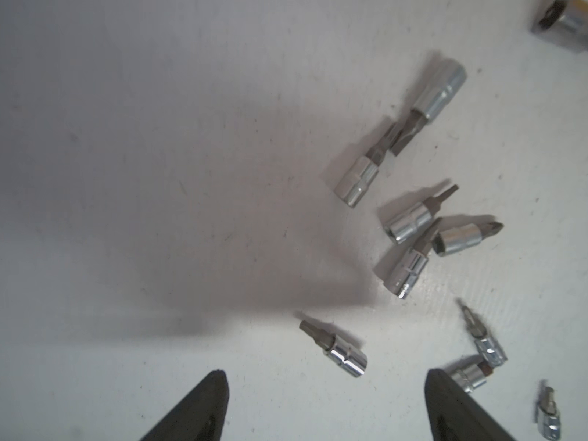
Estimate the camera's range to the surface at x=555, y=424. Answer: 14.8 cm
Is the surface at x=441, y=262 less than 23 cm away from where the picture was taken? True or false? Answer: true
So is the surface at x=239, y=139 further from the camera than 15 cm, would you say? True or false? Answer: false
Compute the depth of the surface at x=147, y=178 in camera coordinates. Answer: 9.6 cm
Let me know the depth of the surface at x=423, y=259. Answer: 10.8 cm
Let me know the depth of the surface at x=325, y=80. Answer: 9.1 cm
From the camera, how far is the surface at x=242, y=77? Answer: 8.9 cm
